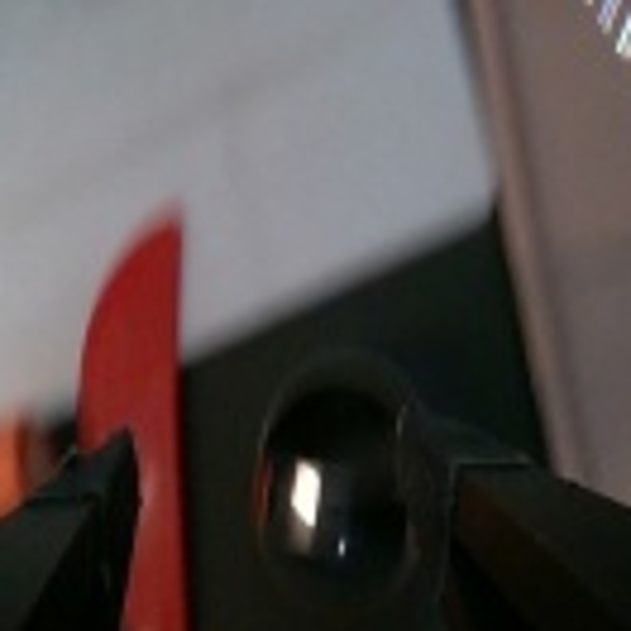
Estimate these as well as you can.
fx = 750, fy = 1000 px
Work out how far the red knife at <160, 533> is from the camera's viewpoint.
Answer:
Somewhere near 26.7 cm.
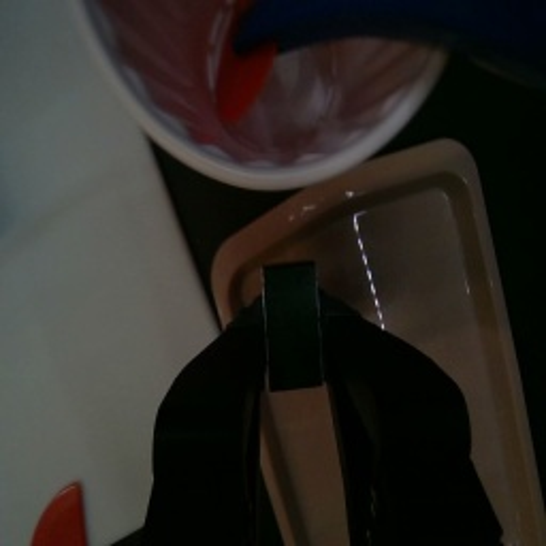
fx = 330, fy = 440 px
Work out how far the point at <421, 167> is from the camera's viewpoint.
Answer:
Somewhere near 17.1 cm.
